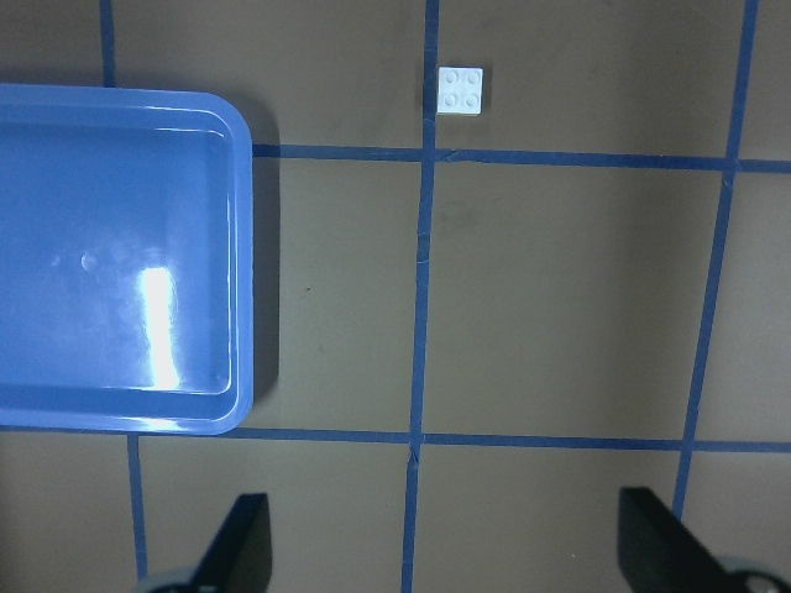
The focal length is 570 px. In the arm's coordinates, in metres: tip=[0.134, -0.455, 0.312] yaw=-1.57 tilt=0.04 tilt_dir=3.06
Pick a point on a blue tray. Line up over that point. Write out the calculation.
Blue tray: pixel (127, 192)
Spot straight below the gripper: (414, 309)
Offset right in the image ≈ -0.224 m
Offset up in the image ≈ 0.101 m
Image right, in the arm's axes = (cos(yaw), sin(yaw)) = (cos(-1.57), sin(-1.57)) = (0.001, -1.000)
Image up, in the arm's axes = (-sin(yaw), cos(yaw)) = (1.000, 0.001)
Move = offset right * image right + offset up * image up = -0.224 * (0.001, -1.000) + 0.101 * (1.000, 0.001) = (0.101, 0.224) m
Goal = tip + move = (0.134, -0.455) + (0.101, 0.224) = (0.235, -0.231) m
Length of the move = sqrt(0.101^2 + 0.224^2) = 0.246 m
Lined up to begin with (within 0.02 m)? 0.246 >= 0.02, so no
